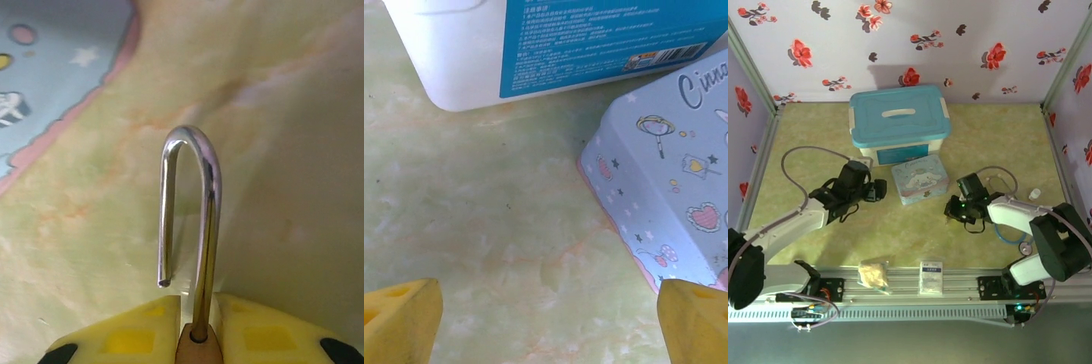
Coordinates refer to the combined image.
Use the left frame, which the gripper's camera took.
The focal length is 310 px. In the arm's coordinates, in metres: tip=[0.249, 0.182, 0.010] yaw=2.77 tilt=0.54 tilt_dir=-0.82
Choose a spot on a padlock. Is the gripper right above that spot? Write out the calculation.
Padlock: at (206, 250)
Where the gripper would land: (201, 304)
Error right in the picture: about 0.010 m
Error up in the picture: about 0.025 m
Picture right, in the arm's axes = (cos(yaw), sin(yaw)) = (cos(2.77), sin(2.77)) = (-0.932, 0.363)
Picture up, in the arm's axes = (-sin(yaw), cos(yaw)) = (-0.363, -0.932)
Move = error right * picture right + error up * picture up = 0.010 * (-0.932, 0.363) + 0.025 * (-0.363, -0.932) = (-0.018, -0.020) m
Target = tip + move = (0.249, 0.182) + (-0.018, -0.020) = (0.231, 0.162) m
Distance to move = sqrt((-0.018)^2 + (-0.020)^2) = 0.027 m
Lined up (within 0.02 m)? 0.027 >= 0.02, so no
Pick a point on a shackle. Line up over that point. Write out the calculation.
Shackle: at (191, 135)
Where the gripper would land: (201, 304)
Error right in the picture: about 0.004 m
Error up in the picture: about 0.052 m
Picture right, in the arm's axes = (cos(yaw), sin(yaw)) = (cos(2.77), sin(2.77)) = (-0.932, 0.363)
Picture up, in the arm's axes = (-sin(yaw), cos(yaw)) = (-0.363, -0.932)
Move = error right * picture right + error up * picture up = 0.004 * (-0.932, 0.363) + 0.052 * (-0.363, -0.932) = (-0.023, -0.047) m
Target = tip + move = (0.249, 0.182) + (-0.023, -0.047) = (0.226, 0.135) m
Distance to move = sqrt((-0.023)^2 + (-0.047)^2) = 0.052 m
Lined up before the move (within 0.02 m)? 0.052 >= 0.02, so no
